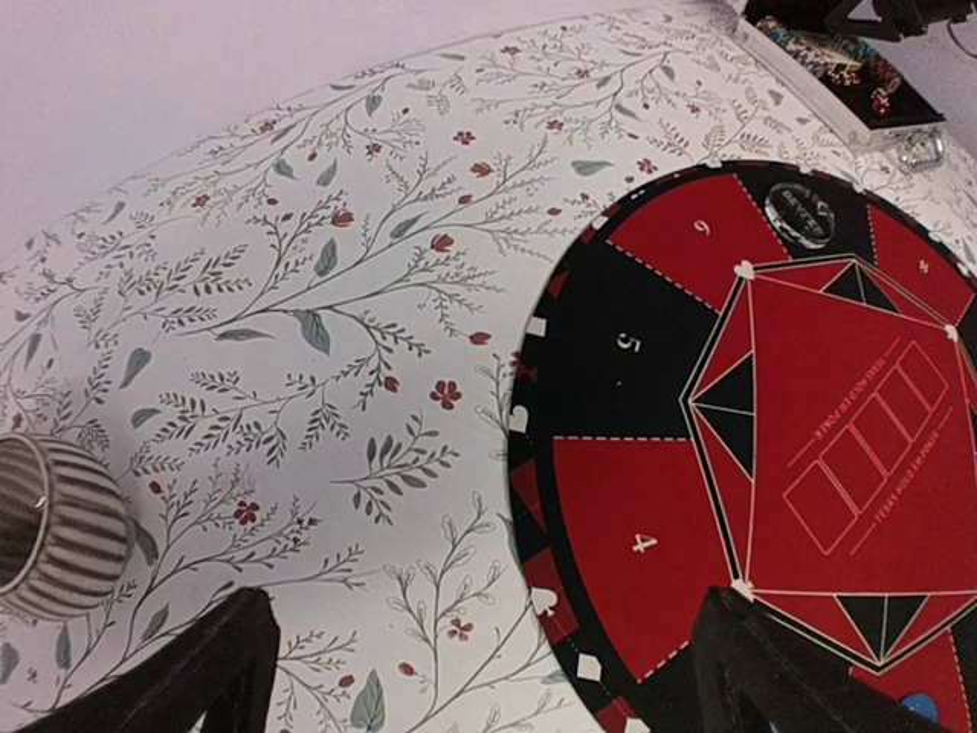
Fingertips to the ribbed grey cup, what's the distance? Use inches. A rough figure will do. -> 8 inches.
